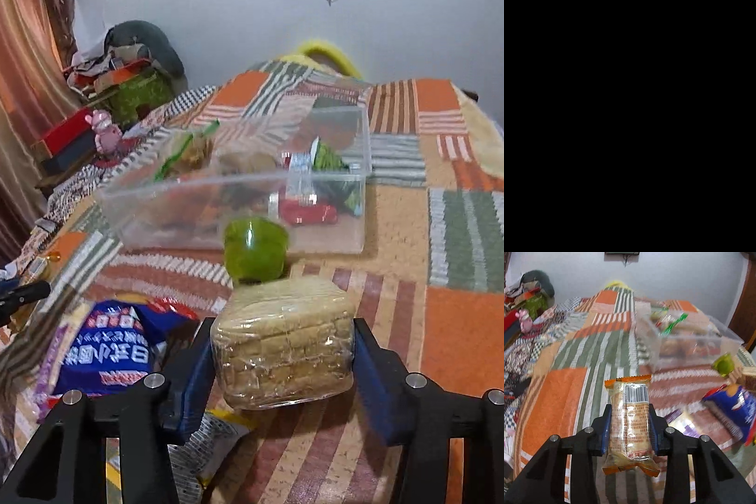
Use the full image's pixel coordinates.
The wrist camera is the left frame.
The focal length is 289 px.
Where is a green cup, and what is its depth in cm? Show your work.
Location: (255, 256)
Edge pixels: (224, 251), (288, 249)
Span in pixels = sqrt((288 - 224)^2 + (251 - 249)^2) = 64 px
Physical span: about 4.4 cm
Distance = focal length * physical span / span in pixels = 289 * 4.4 / 64 = 19.9 cm
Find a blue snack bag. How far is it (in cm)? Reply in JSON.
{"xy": [103, 352], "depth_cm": 12.7}
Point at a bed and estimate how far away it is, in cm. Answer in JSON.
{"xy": [495, 334], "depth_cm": 14.3}
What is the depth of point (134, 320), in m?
0.15
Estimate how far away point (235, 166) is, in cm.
26.3
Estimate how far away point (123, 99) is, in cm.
127.9
